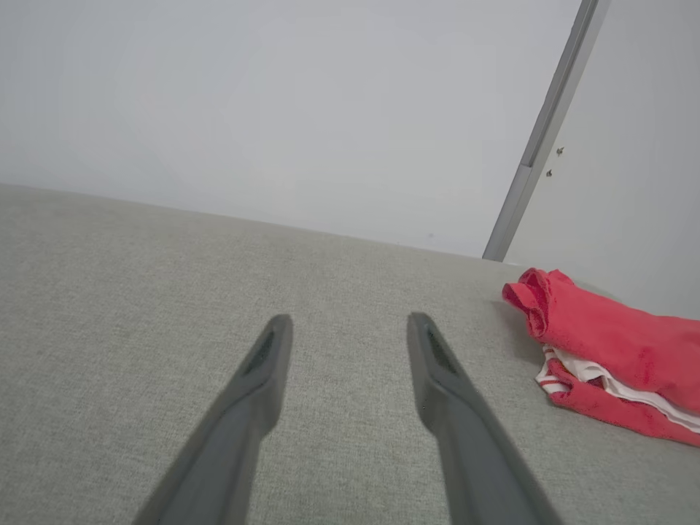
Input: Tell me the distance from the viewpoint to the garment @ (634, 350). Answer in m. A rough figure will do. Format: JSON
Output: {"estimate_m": 0.27}
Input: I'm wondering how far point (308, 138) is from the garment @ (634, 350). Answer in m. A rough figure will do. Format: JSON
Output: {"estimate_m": 0.49}
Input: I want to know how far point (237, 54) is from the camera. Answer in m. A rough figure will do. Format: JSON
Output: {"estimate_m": 0.51}
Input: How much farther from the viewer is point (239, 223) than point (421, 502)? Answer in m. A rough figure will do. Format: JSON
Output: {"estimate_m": 0.23}
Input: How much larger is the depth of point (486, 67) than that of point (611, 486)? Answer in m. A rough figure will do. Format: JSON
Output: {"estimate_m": 0.31}
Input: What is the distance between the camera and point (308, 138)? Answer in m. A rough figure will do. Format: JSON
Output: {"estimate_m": 0.57}
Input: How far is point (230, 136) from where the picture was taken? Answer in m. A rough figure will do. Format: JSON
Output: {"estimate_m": 0.57}
